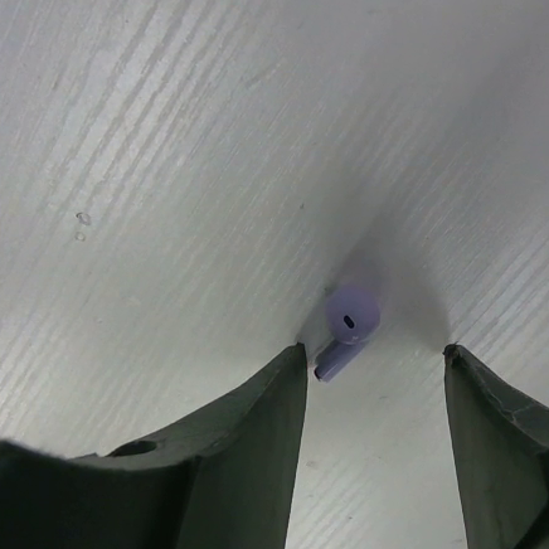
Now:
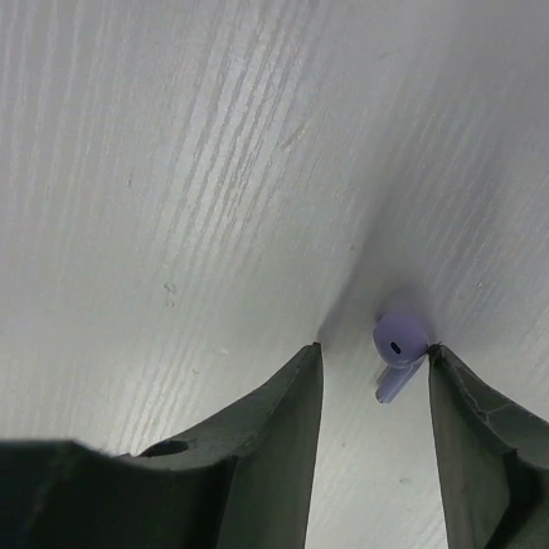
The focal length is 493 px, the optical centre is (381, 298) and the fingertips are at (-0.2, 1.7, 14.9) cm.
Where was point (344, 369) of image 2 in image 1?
[276, 340]
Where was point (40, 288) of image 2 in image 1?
out of view
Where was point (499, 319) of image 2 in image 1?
[440, 303]
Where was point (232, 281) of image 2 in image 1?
[161, 221]
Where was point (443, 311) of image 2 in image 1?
[395, 288]
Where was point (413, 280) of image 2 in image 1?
[369, 250]
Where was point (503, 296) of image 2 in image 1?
[444, 281]
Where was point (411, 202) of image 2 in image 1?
[373, 169]
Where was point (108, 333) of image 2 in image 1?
out of view
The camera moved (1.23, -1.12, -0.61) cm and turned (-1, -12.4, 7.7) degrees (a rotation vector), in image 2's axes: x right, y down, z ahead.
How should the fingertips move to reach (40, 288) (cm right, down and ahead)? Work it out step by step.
Match in image 1: out of view, so can't triangulate
Depth by eye ≈ 14.9 cm
Right of the camera = (x - centre x) · depth / focal length = (40 - 381) · 14.9 / 493 = -10.3 cm
Down from the camera = (y - centre y) · depth / focal length = (288 - 298) · 14.9 / 493 = -0.3 cm
From the fingertips = (right, down, depth) - fingertips = (-10.3, -0.3, 14.9) - (-0.2, 1.7, 14.9) = (-10.1, -2.0, 0.0) cm
Would closing now pinch that exact spot? no
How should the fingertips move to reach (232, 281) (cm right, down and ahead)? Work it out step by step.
Match in image 1: (161, 221)
Lens distortion: small
With the camera's turn undone = (161, 221) rotated by (1, 12.4, -7.7) degrees = (271, 239)
Parallax in y = 239 - 281 = -42 px
Pixels from centre = 239 - 298 = -59 px
Depth = (focal length · move down - pixels from centre · move ahead) / parallax = (493 · (-1.12) - (-59) · (-0.61)) / (-42) = (-552.16 - 35.99) / (-42) = -588.15 / (-42) = 14.0 cm
Right of the camera = (x - centre x) · depth / focal length = (232 - 381) · 14.0 / 493 = -4.2 cm
Down from the camera = (y - centre y) · depth / focal length = (281 - 298) · 14.0 / 493 = -0.5 cm
From the fingertips = (right, down, depth) - fingertips = (-4.2, -0.5, 14.0) - (-0.2, 1.7, 14.9) = (-4.0, -2.2, -0.9) cm
Would closing now pinch that exact spot? no
